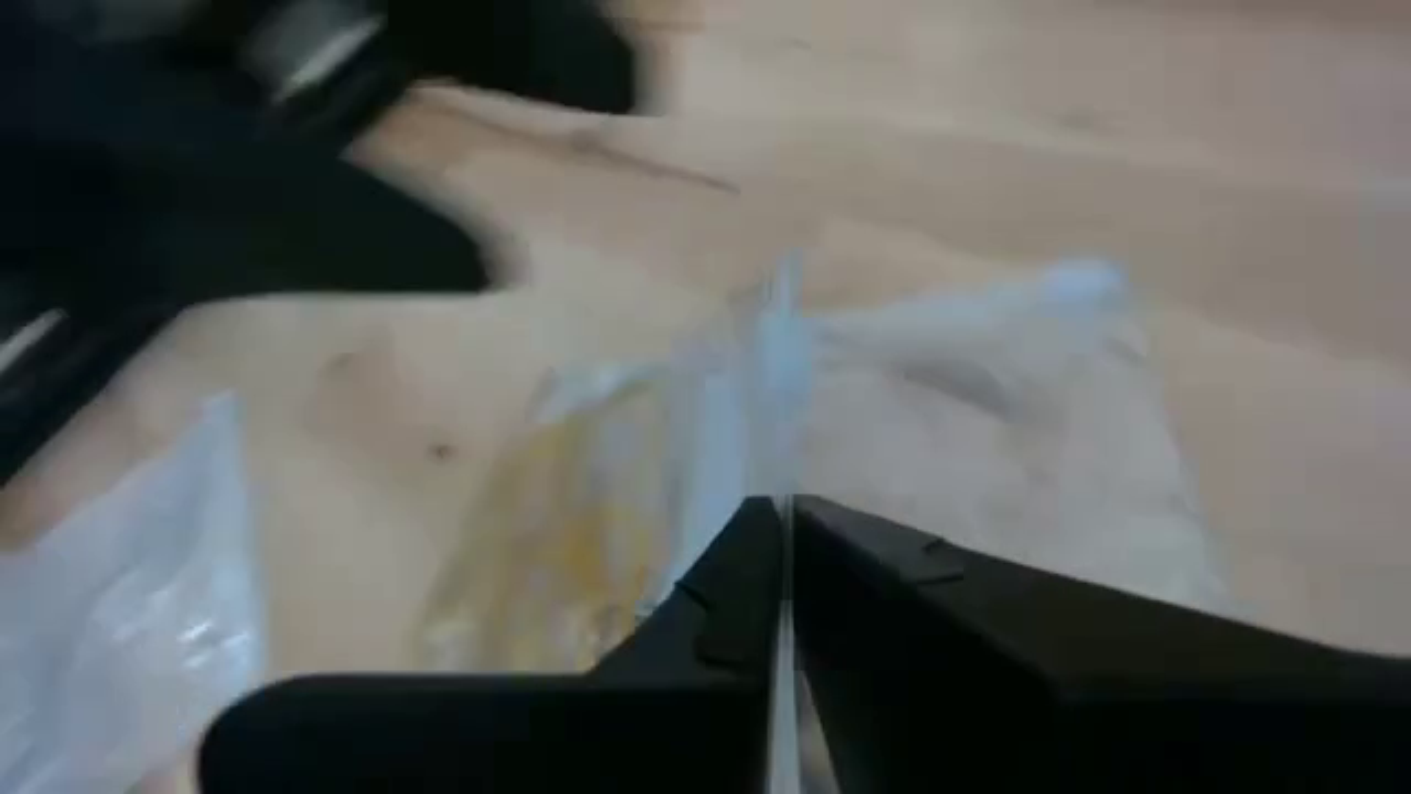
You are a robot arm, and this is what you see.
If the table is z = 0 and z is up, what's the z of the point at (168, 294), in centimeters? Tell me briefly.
It's 11.7cm up.
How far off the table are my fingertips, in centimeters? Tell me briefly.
The drop is 6.4cm.
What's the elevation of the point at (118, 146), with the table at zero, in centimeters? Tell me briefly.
Its height is 14.0cm.
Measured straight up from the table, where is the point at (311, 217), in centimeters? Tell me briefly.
Its height is 12.5cm.
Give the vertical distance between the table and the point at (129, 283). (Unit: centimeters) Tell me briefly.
Its height is 12.1cm.
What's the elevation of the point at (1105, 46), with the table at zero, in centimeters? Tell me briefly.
It's 0.0cm up.
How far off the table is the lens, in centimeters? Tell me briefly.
The camera is at 16.0cm.
